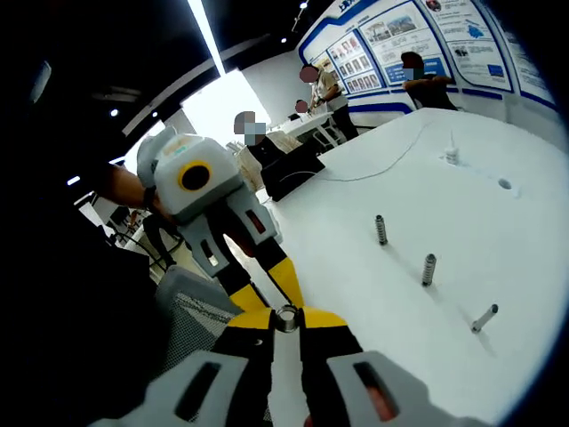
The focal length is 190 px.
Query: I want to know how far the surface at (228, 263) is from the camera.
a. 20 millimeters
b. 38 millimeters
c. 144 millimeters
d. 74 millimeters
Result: c
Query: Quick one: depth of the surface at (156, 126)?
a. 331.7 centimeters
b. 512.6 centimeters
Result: a
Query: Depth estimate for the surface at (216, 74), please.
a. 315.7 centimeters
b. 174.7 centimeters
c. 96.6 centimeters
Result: a
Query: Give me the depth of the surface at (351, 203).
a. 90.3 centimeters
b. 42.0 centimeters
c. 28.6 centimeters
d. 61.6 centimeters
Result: b
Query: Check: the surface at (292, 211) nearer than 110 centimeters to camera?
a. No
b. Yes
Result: b
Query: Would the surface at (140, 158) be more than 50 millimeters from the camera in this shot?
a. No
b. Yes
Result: b
